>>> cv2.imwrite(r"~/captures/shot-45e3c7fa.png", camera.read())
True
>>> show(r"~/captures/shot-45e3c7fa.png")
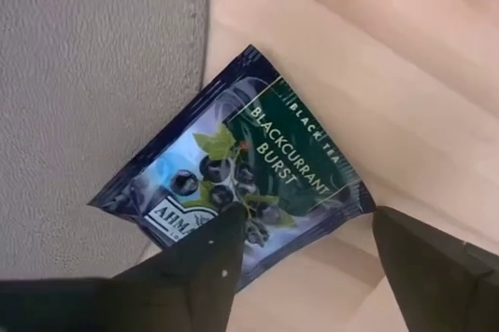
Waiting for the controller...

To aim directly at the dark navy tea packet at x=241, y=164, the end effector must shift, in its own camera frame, up.
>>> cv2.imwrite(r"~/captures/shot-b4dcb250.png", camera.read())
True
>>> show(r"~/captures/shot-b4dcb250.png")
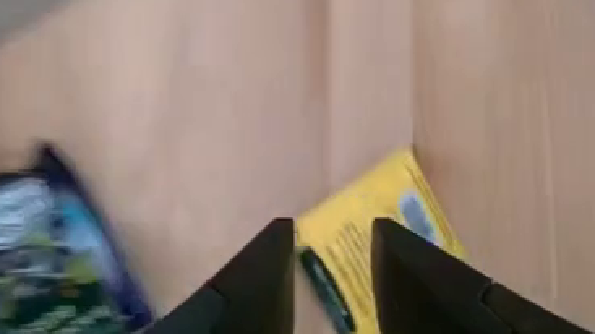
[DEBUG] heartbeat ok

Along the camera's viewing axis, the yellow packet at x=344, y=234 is 0.23 metres out.
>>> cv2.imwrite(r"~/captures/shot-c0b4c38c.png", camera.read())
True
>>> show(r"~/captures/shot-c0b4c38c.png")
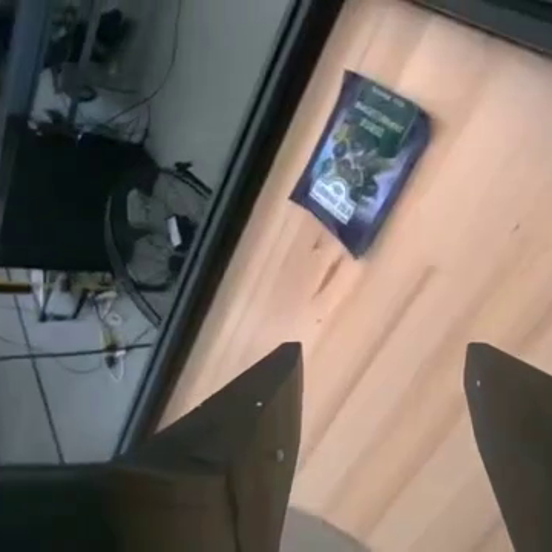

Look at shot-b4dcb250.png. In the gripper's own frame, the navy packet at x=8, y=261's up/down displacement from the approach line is 0.04 metres down.
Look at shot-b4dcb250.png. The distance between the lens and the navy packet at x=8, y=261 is 0.17 metres.
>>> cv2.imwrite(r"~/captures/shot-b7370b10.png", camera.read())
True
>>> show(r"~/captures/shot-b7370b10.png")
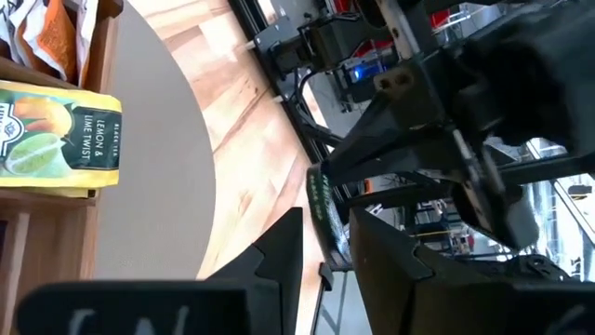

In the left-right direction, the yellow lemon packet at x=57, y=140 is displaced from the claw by 0.15 metres left.
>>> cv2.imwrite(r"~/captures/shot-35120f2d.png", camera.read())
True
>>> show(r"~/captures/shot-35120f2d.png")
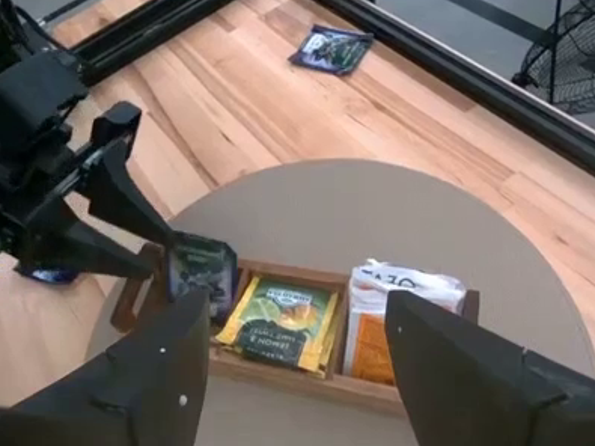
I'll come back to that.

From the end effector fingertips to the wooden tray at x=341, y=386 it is 0.21 metres.
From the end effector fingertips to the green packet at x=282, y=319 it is 0.22 metres.
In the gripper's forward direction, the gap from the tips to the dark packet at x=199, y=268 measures 0.22 metres.
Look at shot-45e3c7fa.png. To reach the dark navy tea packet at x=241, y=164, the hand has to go left.
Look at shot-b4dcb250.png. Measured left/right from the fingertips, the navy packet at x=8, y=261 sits 0.10 metres left.
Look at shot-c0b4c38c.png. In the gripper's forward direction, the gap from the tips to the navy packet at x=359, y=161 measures 0.16 metres.
